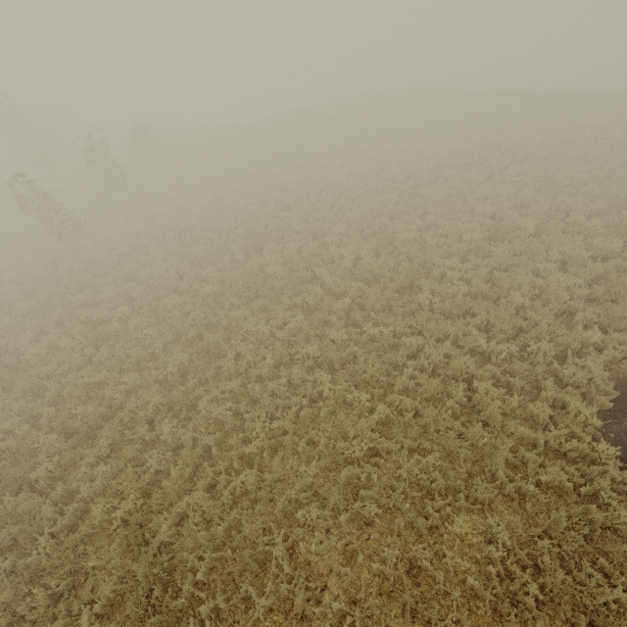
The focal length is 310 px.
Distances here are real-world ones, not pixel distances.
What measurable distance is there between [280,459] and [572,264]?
996 cm

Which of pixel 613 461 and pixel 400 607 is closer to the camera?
pixel 400 607

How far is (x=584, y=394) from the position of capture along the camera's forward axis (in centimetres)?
669

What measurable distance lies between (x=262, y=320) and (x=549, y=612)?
328 inches

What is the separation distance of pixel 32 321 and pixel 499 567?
50.0ft

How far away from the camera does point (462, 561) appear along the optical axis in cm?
501

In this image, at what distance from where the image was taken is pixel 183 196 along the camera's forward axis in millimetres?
19562

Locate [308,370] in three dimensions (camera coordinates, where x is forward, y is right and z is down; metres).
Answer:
(8.27, -0.14, 1.51)

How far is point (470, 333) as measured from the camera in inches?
326

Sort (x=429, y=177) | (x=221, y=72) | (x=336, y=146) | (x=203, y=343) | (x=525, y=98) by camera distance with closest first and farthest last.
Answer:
(x=203, y=343)
(x=429, y=177)
(x=336, y=146)
(x=525, y=98)
(x=221, y=72)

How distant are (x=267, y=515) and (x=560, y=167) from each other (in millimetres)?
17575

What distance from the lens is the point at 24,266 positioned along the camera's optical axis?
14.5 metres

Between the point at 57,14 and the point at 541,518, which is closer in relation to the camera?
the point at 541,518

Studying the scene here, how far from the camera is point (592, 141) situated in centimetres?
1491

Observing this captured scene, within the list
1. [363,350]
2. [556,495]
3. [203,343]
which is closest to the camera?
[556,495]

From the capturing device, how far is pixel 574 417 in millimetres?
6363

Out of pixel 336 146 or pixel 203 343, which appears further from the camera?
pixel 336 146

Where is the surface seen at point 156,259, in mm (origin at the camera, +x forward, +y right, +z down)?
(13477, -6759, -2337)

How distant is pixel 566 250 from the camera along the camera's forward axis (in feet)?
31.0
